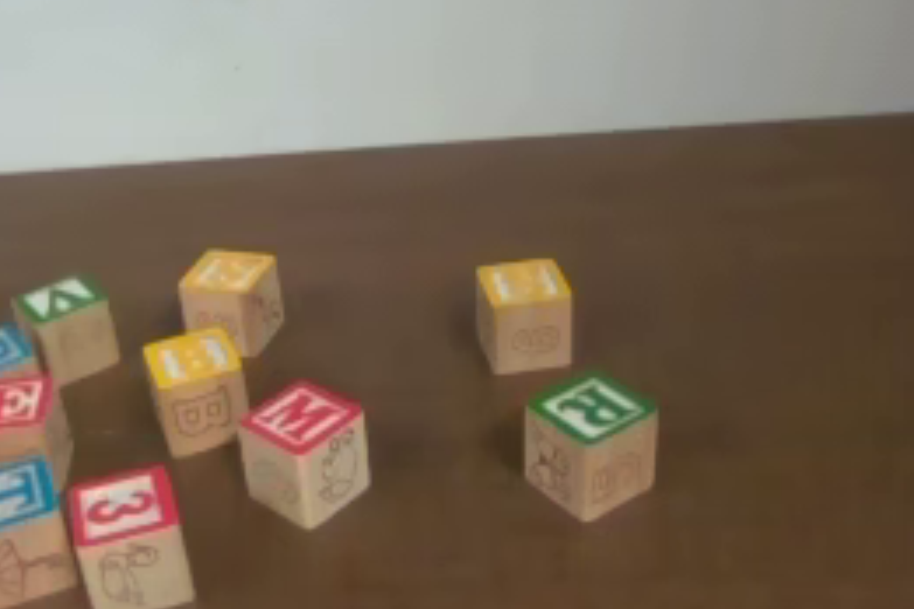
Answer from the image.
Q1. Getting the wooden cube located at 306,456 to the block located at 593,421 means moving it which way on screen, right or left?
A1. Right

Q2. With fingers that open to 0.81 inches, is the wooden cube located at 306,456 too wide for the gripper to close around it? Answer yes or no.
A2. Yes

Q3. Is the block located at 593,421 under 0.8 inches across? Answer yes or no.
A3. No

